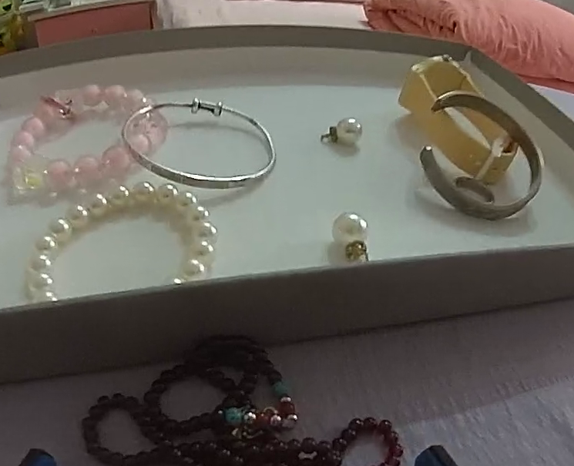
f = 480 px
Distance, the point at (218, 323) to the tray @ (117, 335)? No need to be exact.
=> roughly 0.03 metres
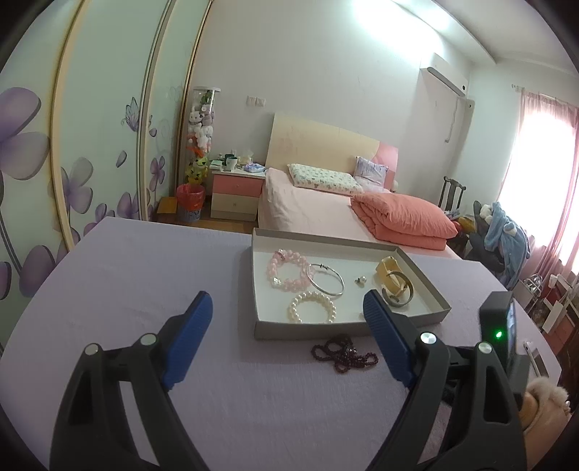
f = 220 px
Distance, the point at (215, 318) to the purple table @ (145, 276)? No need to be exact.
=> roughly 0.13 metres
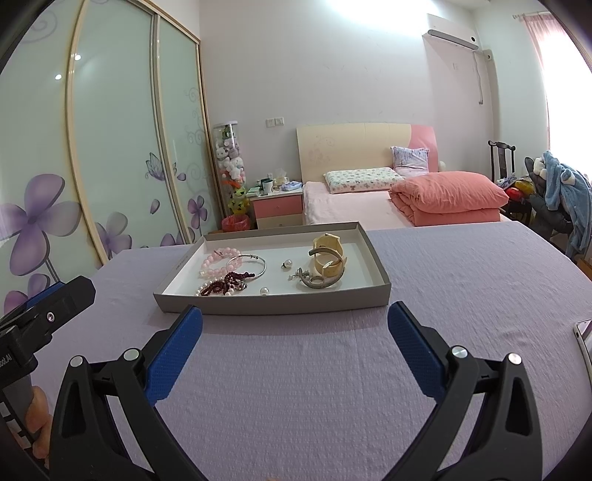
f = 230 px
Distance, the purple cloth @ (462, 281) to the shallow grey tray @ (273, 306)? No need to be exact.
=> roughly 0.28 metres
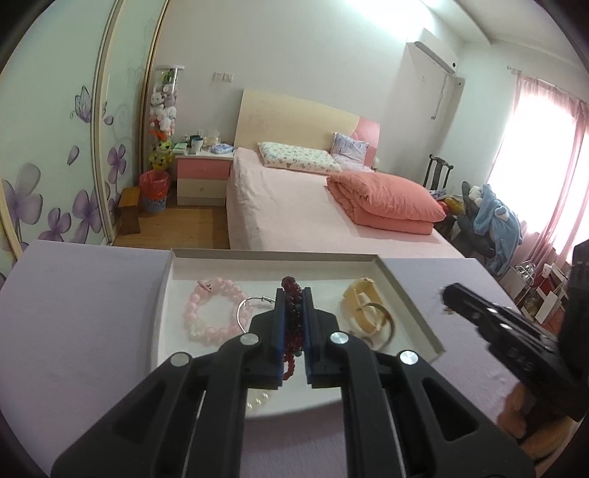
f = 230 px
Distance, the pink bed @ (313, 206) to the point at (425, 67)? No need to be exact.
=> roughly 2.49 metres
